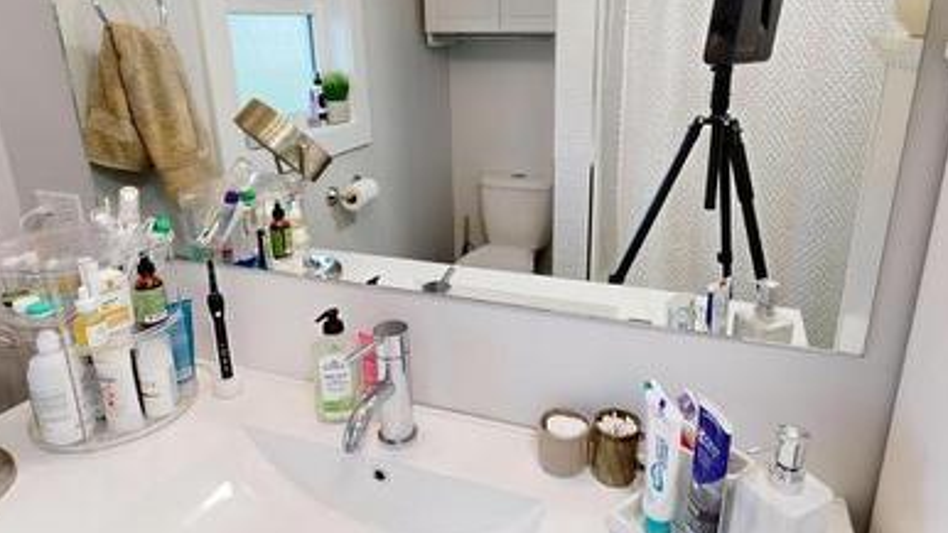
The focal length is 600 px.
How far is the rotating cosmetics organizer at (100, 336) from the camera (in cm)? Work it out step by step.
Opposite edges: (57, 221), (123, 443)
Physical size across the view ≈ 33.3 cm
Size in the image = sqrt((123 - 57)^2 + (443 - 221)^2) = 232 px
Depth = focal length * physical size / size in the image = 600 * 33.3 / 232 = 86.1 cm
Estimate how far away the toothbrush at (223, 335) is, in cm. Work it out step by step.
Opposite edges: (211, 257), (227, 395)
Physical size across the view ≈ 21.9 cm
Size in the image = sqrt((227 - 211)^2 + (395 - 257)^2) = 139 px
Depth = focal length * physical size / size in the image = 600 * 21.9 / 139 = 94.5 cm
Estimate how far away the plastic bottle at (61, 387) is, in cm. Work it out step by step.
Opposite edges: (45, 327), (65, 448)
Physical size across the view ≈ 16.7 cm
Size in the image = sqrt((65 - 45)^2 + (448 - 327)^2) = 123 px
Depth = focal length * physical size / size in the image = 600 * 16.7 / 123 = 81.5 cm
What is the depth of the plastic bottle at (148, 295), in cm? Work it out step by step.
Opposite edges: (144, 253), (153, 326)
Physical size across the view ≈ 10.8 cm
Size in the image = sqrt((153 - 144)^2 + (326 - 253)^2) = 74 px
Depth = focal length * physical size / size in the image = 600 * 10.8 / 74 = 87.6 cm
